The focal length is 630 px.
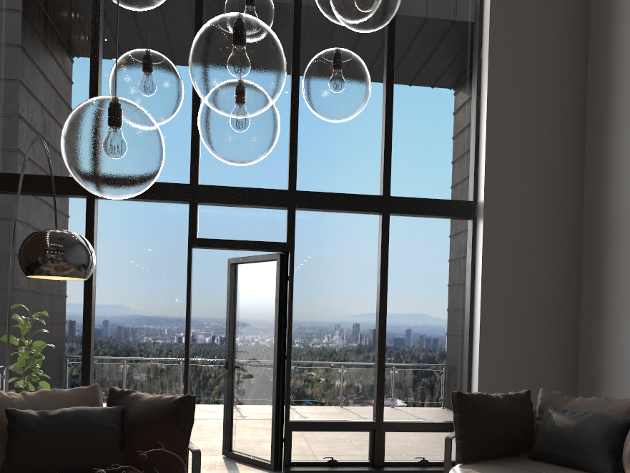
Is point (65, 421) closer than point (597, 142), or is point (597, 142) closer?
point (65, 421)

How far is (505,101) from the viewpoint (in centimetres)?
586

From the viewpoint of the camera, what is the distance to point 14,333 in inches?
210

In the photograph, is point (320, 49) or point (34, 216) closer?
point (34, 216)

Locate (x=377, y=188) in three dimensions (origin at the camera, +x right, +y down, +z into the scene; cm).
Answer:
(58, -43, 589)

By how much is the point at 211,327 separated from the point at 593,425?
64.1 ft

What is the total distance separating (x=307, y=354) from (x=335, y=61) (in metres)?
3.82

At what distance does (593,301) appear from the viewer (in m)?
5.47

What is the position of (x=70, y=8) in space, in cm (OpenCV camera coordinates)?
(-210, -193, 578)

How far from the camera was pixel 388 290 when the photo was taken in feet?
18.9

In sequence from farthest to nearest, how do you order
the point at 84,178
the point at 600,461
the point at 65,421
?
the point at 600,461 > the point at 65,421 > the point at 84,178

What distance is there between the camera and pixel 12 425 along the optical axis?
347 centimetres

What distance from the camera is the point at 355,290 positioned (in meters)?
5.73

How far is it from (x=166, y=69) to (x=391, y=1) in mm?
812

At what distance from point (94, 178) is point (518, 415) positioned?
377 centimetres

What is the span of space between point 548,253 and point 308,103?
4150 millimetres

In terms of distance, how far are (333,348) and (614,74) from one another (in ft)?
11.0

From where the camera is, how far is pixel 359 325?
5.69 metres

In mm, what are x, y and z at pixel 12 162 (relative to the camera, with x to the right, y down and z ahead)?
(-2572, -617, 5538)

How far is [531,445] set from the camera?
14.5 feet

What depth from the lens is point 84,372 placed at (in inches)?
207

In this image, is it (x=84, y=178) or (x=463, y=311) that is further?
(x=463, y=311)

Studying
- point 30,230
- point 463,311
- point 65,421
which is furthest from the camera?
point 463,311
